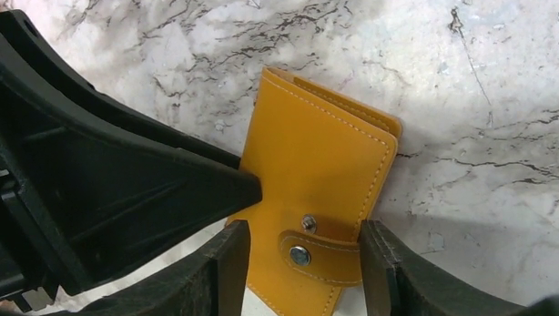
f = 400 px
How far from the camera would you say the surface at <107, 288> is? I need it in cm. 32.3 centimeters
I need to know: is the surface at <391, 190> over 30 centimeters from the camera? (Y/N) N
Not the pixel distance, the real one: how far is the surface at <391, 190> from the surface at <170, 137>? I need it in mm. 104 millimeters
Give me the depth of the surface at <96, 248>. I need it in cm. 16.5 centimeters
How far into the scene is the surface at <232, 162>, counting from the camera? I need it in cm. 20.1 centimeters
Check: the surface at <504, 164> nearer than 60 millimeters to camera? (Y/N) N
